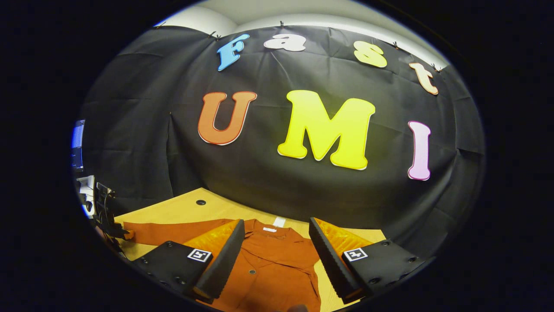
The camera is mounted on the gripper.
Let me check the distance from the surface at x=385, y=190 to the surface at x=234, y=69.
41.2 in.
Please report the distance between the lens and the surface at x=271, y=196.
24.4 in.
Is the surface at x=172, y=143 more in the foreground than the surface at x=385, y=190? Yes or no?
No.
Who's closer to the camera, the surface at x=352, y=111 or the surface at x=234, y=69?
The surface at x=352, y=111.
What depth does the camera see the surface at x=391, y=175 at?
17.8 in.
